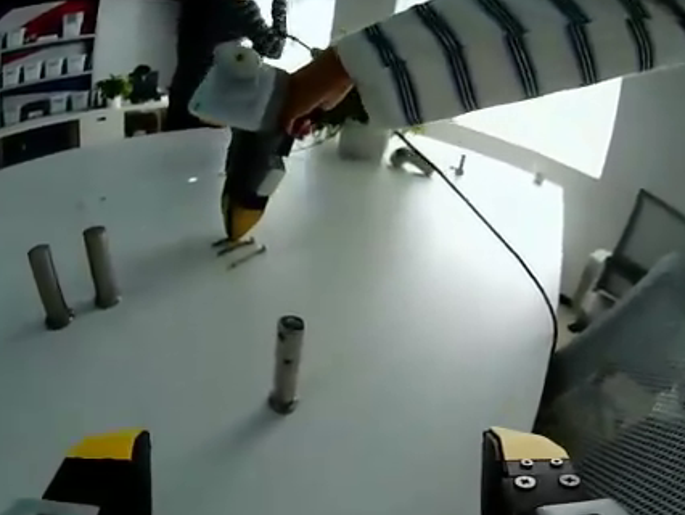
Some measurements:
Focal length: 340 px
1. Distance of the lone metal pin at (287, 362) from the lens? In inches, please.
6.6 in
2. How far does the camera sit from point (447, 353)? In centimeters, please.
25.8 cm
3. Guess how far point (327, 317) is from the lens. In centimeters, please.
27.2 cm
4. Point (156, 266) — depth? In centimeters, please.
29.3 cm
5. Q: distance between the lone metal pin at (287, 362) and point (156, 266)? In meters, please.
0.201 m
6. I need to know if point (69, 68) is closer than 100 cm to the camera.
no
